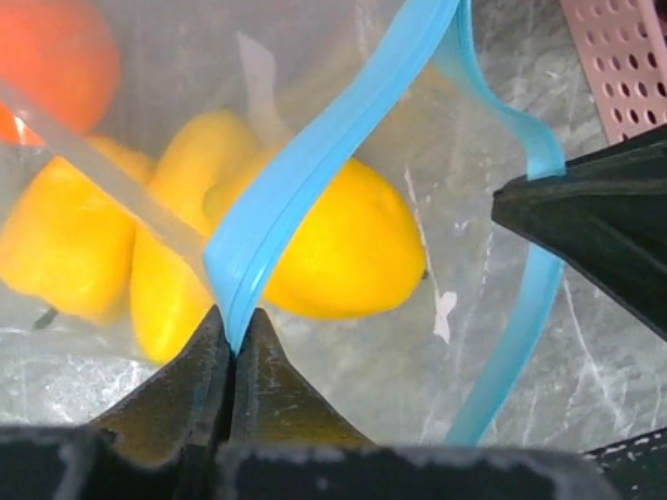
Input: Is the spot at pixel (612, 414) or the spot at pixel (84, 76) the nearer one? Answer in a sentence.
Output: The nearer one is the spot at pixel (84, 76).
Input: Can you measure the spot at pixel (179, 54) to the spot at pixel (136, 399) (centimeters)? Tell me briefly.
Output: roughly 25.2 centimetres
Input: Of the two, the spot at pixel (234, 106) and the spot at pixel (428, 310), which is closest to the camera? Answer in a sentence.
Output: It's the spot at pixel (234, 106).
